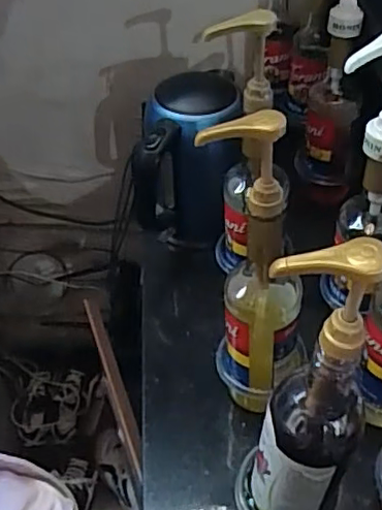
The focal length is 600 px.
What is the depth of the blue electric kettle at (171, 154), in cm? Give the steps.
Endpoints: (209, 70), (171, 245)
Real size ≈ 24.8 cm
Size in pixels = √((209 - 171)² + (245 - 70)²) = 179 px
Distance from the camera = focal length · real size / size in pixels = 600 · 24.8 / 179 = 83.1 cm
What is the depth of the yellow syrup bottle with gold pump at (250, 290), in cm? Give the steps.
Endpoints: (235, 119), (263, 409)
Real size ≈ 28.6 cm
Size in pixels = √((263 - 235)² + (409 - 119)²) = 291 px
Distance from the camera = focal length · real size / size in pixels = 600 · 28.6 / 291 = 59.0 cm
